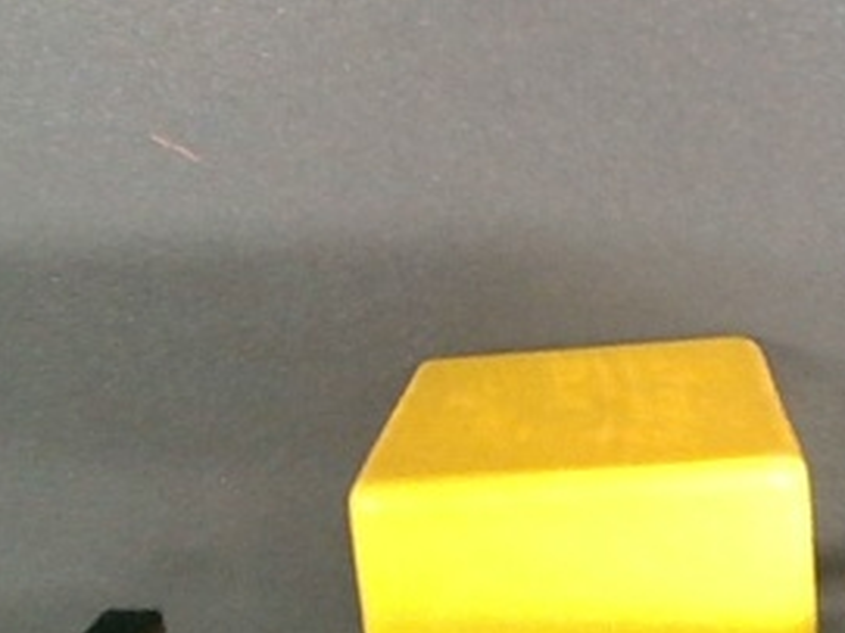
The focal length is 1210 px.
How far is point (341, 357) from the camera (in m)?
0.179
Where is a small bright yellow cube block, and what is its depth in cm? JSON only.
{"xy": [590, 600], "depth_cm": 12.4}
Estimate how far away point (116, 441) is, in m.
0.182
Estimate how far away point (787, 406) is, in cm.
17.9
